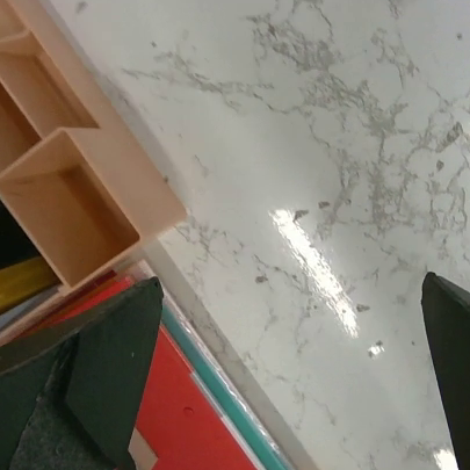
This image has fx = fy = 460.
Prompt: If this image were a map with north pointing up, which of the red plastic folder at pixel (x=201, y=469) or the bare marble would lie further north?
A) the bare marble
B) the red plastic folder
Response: A)

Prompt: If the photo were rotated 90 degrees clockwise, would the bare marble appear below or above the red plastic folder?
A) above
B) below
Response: B)

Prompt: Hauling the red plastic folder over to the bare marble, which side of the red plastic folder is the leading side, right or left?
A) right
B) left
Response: A)

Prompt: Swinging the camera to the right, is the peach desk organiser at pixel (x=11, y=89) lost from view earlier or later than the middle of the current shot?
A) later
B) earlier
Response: B)

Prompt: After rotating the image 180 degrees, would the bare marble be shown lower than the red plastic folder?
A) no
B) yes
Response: B)

